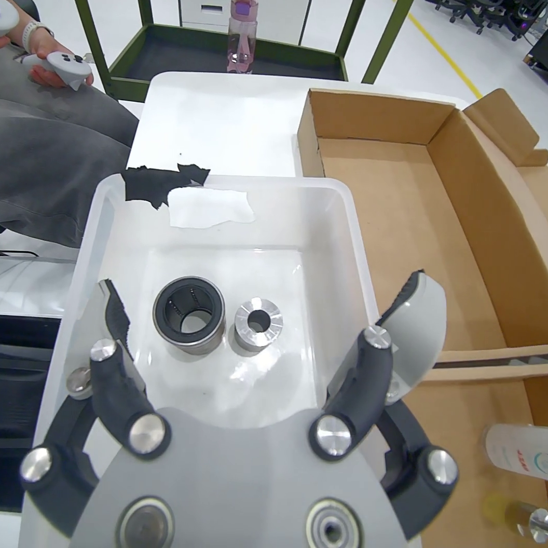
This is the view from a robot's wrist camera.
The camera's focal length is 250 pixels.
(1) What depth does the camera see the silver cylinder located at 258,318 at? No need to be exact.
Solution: That's 0.20 m.
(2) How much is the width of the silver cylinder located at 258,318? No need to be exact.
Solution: 0.04 m wide.
